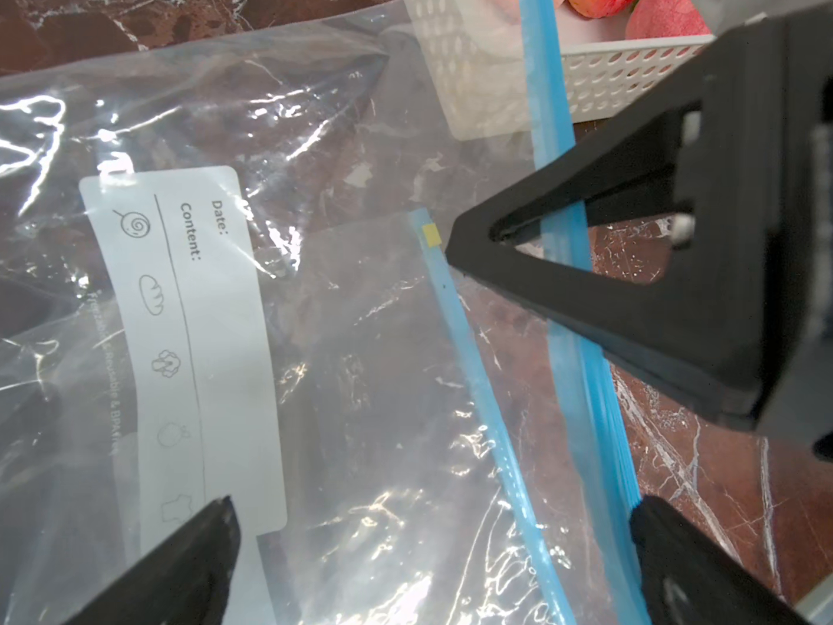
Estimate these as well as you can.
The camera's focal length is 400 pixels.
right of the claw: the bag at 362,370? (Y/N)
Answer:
N
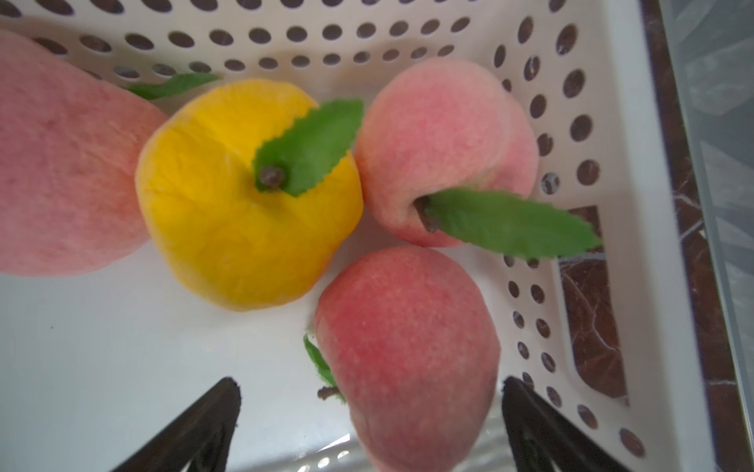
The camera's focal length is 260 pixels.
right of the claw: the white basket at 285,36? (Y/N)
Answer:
N
